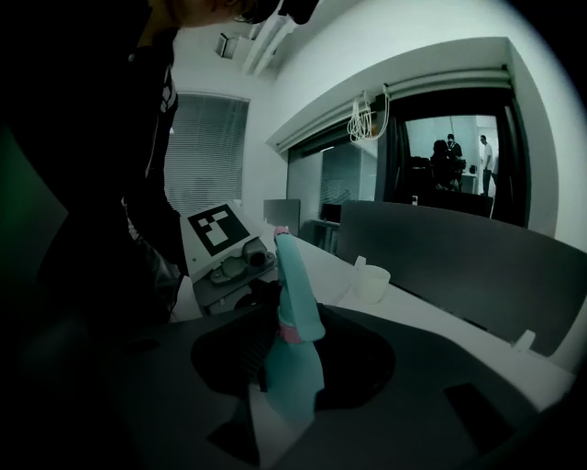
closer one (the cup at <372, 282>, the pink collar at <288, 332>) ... pink collar
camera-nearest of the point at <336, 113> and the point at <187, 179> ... point at <336, 113>
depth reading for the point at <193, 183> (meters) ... 1.4
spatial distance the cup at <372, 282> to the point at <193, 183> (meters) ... 1.9
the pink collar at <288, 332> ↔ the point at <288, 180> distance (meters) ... 2.0
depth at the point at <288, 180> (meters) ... 1.9
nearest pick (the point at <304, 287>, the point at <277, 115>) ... point at <304, 287>
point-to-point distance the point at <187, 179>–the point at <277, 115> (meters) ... 1.2
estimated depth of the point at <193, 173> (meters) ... 1.3
